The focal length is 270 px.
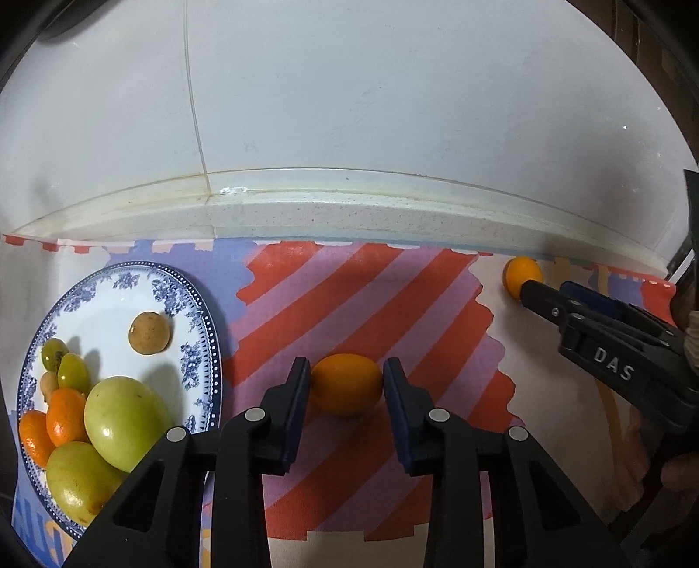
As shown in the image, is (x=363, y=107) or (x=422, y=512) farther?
(x=363, y=107)

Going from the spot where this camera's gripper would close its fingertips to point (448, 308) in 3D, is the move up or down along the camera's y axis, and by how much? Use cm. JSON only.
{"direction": "up", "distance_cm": 2.7}

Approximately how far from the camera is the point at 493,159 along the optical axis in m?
0.155

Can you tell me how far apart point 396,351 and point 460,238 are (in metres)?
0.107

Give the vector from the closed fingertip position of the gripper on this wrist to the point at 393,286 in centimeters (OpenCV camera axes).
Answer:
(3.3, -4.2, 5.4)

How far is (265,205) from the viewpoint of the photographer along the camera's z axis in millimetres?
173

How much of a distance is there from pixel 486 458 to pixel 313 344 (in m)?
0.113

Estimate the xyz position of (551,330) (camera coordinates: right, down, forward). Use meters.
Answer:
(0.167, 0.028, 0.171)

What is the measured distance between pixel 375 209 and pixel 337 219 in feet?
0.093

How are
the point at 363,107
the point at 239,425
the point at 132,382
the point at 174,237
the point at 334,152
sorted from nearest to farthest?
the point at 239,425 → the point at 132,382 → the point at 363,107 → the point at 334,152 → the point at 174,237

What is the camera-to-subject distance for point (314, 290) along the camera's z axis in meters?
0.179

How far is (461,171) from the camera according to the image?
16.7 centimetres

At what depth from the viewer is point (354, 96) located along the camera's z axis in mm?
127

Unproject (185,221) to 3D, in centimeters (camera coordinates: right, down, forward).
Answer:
(-12.6, -5.9, 17.7)

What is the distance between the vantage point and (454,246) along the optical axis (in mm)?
200

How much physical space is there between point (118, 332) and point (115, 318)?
15 mm

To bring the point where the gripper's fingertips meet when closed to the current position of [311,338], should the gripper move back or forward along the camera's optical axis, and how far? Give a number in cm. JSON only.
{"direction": "forward", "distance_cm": 2.7}

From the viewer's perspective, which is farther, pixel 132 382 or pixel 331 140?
pixel 331 140

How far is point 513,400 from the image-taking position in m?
0.137

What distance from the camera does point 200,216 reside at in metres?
0.175

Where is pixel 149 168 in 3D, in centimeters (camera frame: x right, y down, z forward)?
(-15.3, -10.0, 14.9)

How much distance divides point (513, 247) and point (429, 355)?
0.132 m

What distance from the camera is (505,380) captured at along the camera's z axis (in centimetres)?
14.6

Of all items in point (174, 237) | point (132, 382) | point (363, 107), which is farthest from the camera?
point (174, 237)

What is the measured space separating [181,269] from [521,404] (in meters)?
0.255

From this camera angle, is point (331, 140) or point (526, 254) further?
point (526, 254)

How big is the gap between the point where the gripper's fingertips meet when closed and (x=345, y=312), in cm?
4.7
